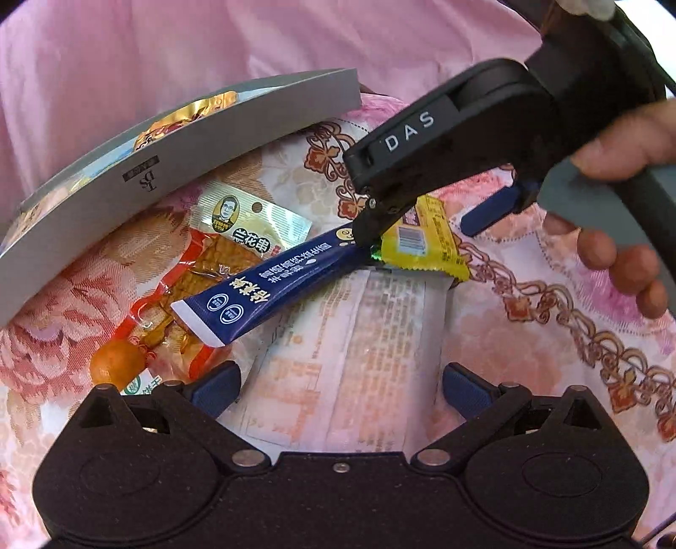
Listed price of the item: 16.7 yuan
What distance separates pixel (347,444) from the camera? 11.0 centimetres
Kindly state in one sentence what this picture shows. The picture shows a dark gripper device held over an assortment of packaged items on a floral cloth, beside a box.
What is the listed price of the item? 16.7 yuan
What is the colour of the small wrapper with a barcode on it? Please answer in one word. Yellow
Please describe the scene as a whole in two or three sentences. Several packets lie together on a patterned floral cloth, with a shallow grey box at the upper left. A dark gripper device extends over them from the upper right, where a person's hand is visible, and more dark gripper parts appear along the bottom edge. Plain pink fabric fills the background.
